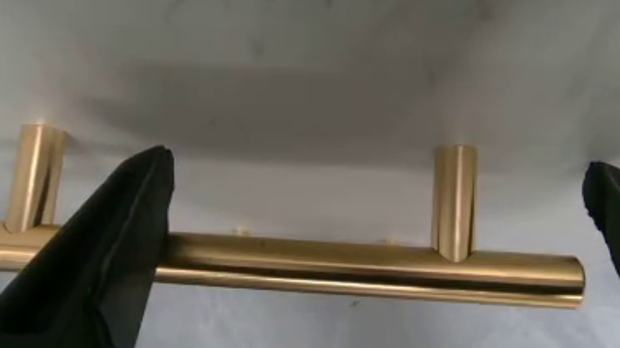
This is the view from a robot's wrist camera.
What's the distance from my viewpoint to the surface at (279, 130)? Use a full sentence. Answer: The surface at (279, 130) is at a depth of 15.0cm.
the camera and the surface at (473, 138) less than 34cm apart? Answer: Yes.
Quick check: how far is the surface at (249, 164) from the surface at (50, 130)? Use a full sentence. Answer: Measured in 3D, the distance from the surface at (249, 164) to the surface at (50, 130) is 6.1cm.
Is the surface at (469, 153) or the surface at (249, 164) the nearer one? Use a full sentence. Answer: Of the surface at (469, 153) and the surface at (249, 164), nearest the camera position is the surface at (469, 153).
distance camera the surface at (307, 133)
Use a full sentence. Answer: Looking through the camera, the surface at (307, 133) is about 15.2cm away.
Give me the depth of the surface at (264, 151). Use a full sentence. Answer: The range from the camera to the surface at (264, 151) is 17.0cm.
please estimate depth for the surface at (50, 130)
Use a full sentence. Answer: The surface at (50, 130) is at a depth of 16.7cm.
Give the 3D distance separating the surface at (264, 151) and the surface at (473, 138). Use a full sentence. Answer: distance from the surface at (264, 151) to the surface at (473, 138) is roughly 6.4cm
